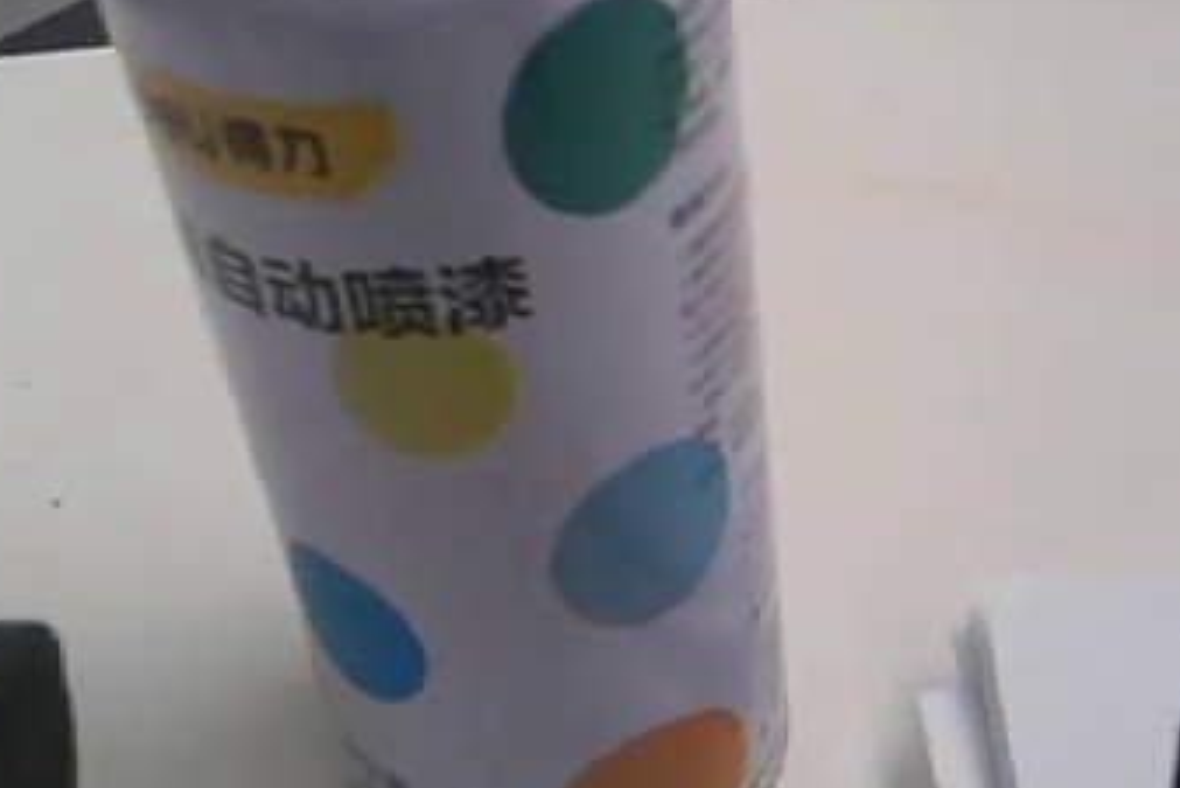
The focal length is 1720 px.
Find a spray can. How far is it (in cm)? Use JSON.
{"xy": [449, 285], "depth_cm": 15.1}
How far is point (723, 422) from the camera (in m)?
0.179
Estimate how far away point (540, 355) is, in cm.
15.8
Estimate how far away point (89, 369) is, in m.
0.309
